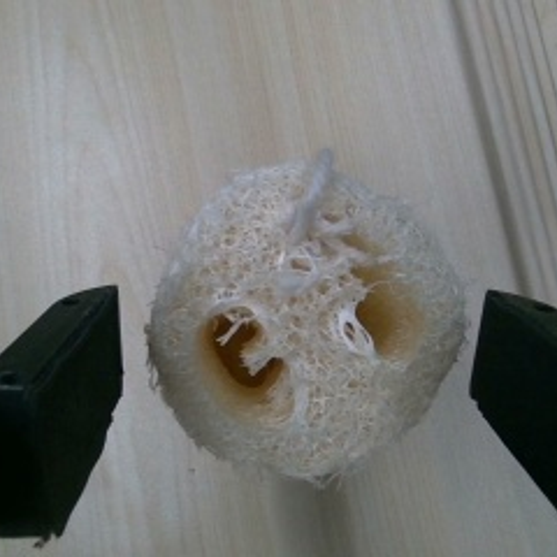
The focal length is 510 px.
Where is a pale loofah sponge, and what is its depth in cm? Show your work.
Pixel: (305, 330)
Edges: (213, 452), (391, 200)
Size in the image = sqrt((391 - 213)^2 + (452 - 200)^2) = 309 px
True size: about 6.1 cm
Depth = focal length * true size / size in the image = 510 * 6.1 / 309 = 10.1 cm
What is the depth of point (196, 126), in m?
0.184
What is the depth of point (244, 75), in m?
0.184
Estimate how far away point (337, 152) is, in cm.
18.0
